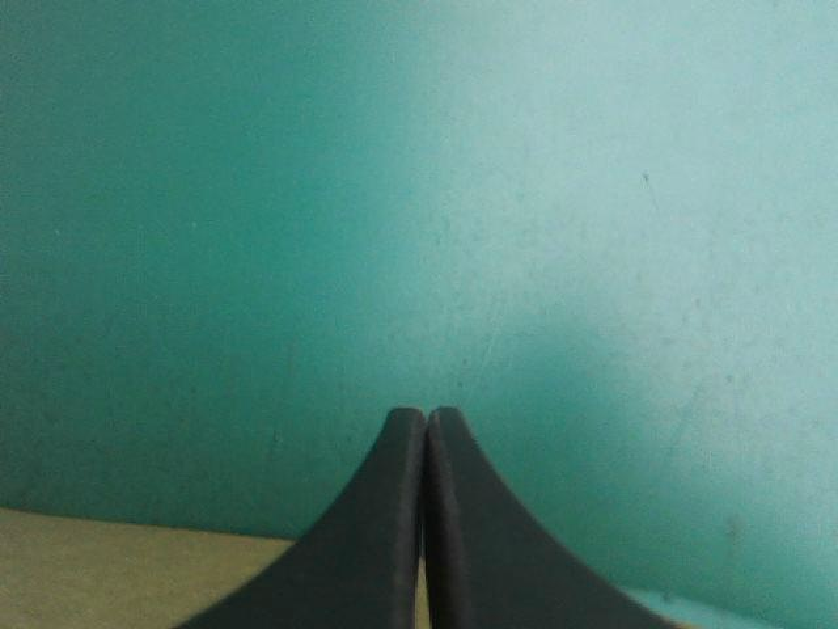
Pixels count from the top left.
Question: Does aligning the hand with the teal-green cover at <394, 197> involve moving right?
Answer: No.

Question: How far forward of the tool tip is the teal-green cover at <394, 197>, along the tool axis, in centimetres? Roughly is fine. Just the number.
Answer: 19

